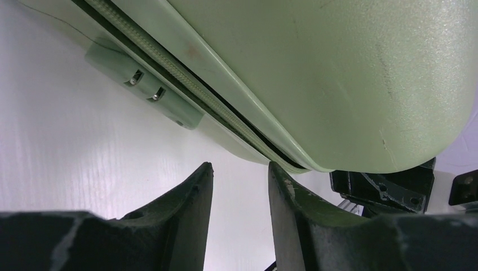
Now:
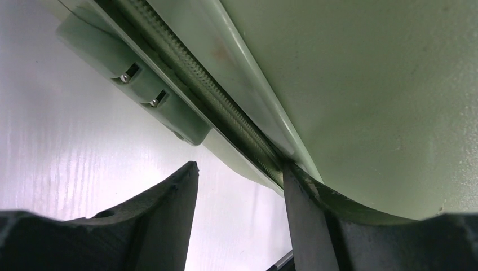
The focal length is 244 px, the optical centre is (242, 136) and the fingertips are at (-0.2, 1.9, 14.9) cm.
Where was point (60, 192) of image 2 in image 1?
[106, 181]
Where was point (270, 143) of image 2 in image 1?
[248, 121]
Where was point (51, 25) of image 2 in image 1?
[81, 54]
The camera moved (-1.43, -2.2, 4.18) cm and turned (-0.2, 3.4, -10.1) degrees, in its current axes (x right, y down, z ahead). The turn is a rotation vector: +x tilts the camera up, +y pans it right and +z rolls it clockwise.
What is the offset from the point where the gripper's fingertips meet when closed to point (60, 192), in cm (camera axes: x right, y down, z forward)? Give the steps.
In image 1: (106, 181)
Lens distortion: small
With the camera's turn undone = (106, 181) rotated by (0.2, -3.4, 10.1) degrees = (80, 155)
Disparity in y = 155 - 192 = -37 px
Pixels from centre = 155 - 136 = 19 px
Depth = (focal length · move down - pixels from centre · move ahead) / disparity = (244 · (-2.2) - 19 · 4.18) / (-37) = (-536.8 - 79.42) / (-37) = -616.22 / (-37) = 16.7 cm
Right of the camera ≈ -12.7 cm
Down from the camera ≈ 3.8 cm
Offset = (right, down, depth) - fingertips = (-12.7, 3.8, 16.7) - (-0.2, 1.9, 14.9) = (-12.5, 1.9, 1.8) cm
Between the fingers? no
